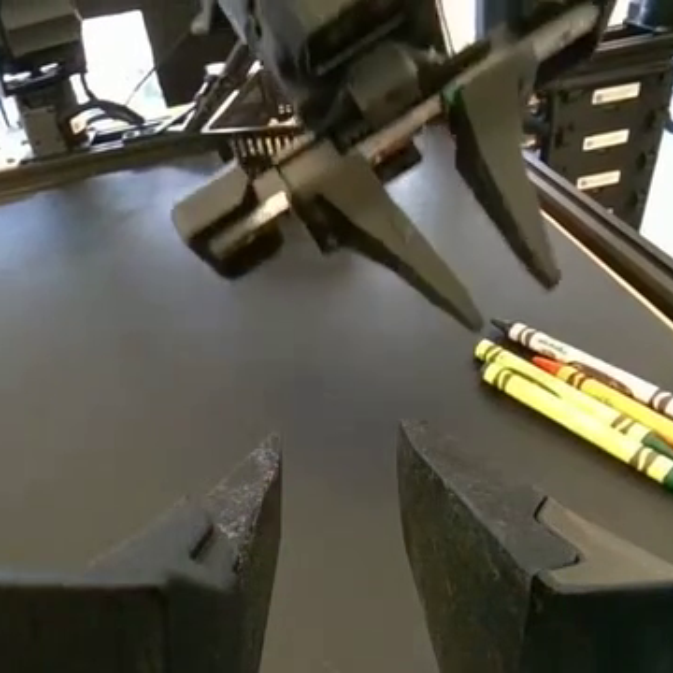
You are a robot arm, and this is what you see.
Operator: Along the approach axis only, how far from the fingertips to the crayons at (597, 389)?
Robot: The crayons at (597, 389) is 121 millimetres ahead.
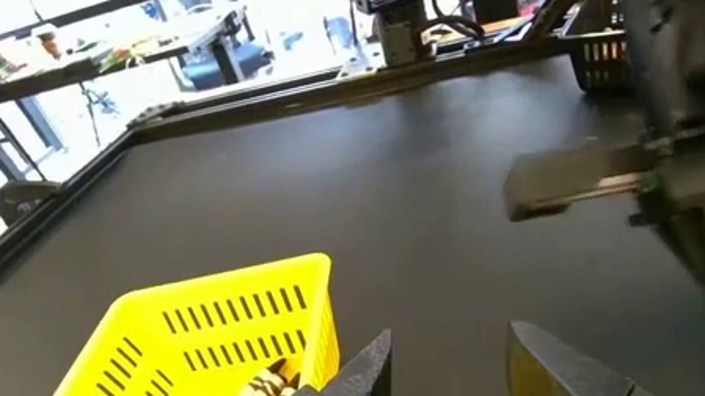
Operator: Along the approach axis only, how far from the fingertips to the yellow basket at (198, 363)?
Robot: The yellow basket at (198, 363) is 134 millimetres ahead.
